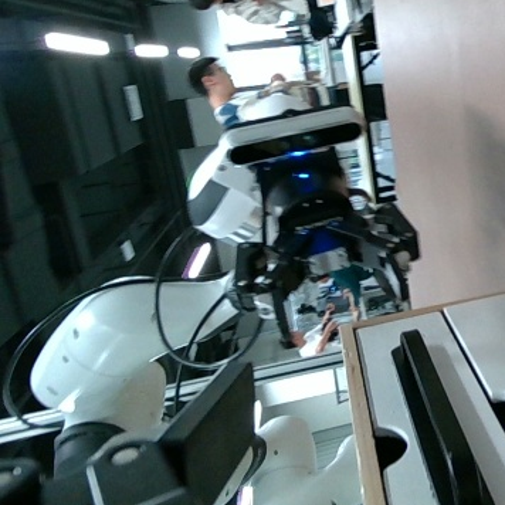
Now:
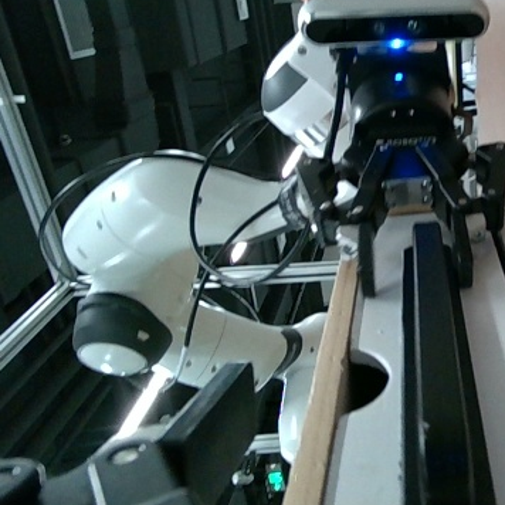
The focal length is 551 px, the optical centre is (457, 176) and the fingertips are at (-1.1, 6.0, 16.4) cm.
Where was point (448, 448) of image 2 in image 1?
[464, 463]
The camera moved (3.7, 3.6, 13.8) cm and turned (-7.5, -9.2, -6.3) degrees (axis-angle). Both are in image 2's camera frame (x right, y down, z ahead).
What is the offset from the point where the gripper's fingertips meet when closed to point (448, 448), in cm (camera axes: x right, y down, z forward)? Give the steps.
Match in image 1: (464, 463)
Lens distortion: small
Corrected for the turn = (464, 463) rotated by (7.5, 9.2, 6.3) degrees = (524, 383)
Shift in x = 524 - 448 = 76 px
Pixels from centre = 524 - 457 = 67 px
Depth = (focal length * move right - pixels from centre * move ahead) / shift = (551 * 3.7 - 67 * 13.8) / 76 = (2038.7 - 924.6) / 76 = 1114.1 / 76 = 14.7 cm
Right of the camera = (x - centre x) * depth / focal length = (448 - 457) * 14.7 / 551 = -0.2 cm
Down from the camera = (y - centre y) * depth / focal length = (448 - 176) * 14.7 / 551 = 7.3 cm
Offset = (right, down, depth) - fingertips = (-0.2, 7.3, 14.7) - (-1.1, 6.0, 16.4) = (0.9, 1.3, -1.7) cm
Between the fingers? maybe
